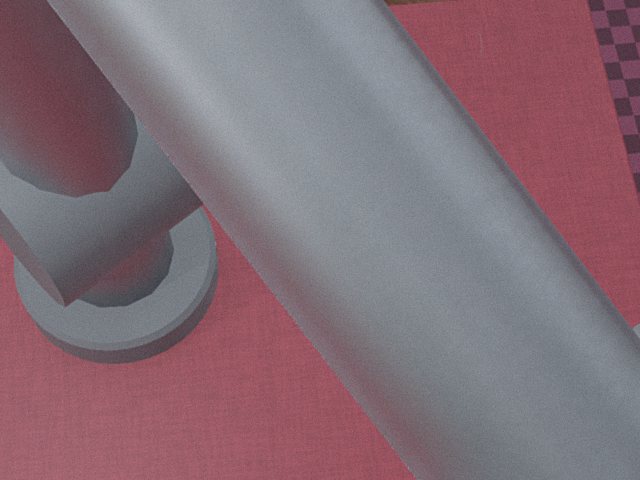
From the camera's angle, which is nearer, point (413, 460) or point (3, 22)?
point (413, 460)

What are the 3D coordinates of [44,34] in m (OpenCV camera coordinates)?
(-0.134, -0.100, 0.562)

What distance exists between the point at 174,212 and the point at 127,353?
13.7 centimetres

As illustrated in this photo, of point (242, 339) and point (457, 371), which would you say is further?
point (242, 339)

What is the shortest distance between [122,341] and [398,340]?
0.48 metres

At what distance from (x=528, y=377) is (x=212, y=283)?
51.0 cm

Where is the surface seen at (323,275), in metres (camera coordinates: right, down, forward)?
(0.001, 0.010, 0.334)

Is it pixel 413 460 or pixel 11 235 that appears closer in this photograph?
pixel 413 460

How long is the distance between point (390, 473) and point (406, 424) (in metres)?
0.45

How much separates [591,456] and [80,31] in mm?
195

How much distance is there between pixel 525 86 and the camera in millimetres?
922

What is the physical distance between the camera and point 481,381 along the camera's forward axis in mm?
328

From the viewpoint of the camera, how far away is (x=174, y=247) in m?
0.82

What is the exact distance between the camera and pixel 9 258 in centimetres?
85.2

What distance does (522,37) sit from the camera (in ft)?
3.09

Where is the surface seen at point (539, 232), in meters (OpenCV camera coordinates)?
(0.065, -0.002, 0.343)

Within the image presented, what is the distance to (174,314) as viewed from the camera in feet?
2.61

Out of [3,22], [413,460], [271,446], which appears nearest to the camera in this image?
[413,460]

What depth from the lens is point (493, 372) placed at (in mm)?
327

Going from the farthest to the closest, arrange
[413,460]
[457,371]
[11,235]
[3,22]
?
[11,235]
[3,22]
[413,460]
[457,371]

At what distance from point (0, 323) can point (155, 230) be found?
0.620 ft

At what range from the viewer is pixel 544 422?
328 millimetres

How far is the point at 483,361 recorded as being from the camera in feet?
1.07
